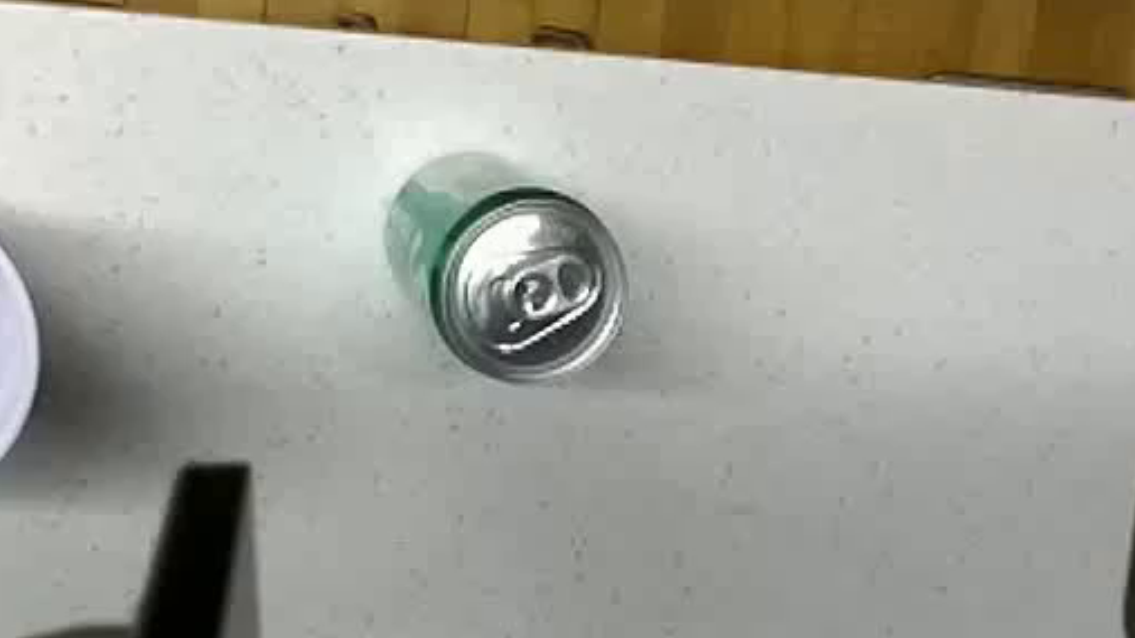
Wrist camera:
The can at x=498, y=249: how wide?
approx. 5.4 cm
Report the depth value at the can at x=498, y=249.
approx. 45.9 cm
